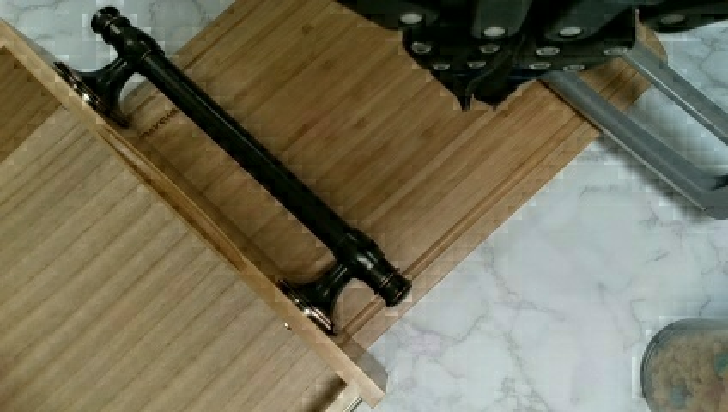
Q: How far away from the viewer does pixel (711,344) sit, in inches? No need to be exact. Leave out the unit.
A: 13
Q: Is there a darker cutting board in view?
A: yes
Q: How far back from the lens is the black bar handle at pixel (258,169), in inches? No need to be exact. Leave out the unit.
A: 15
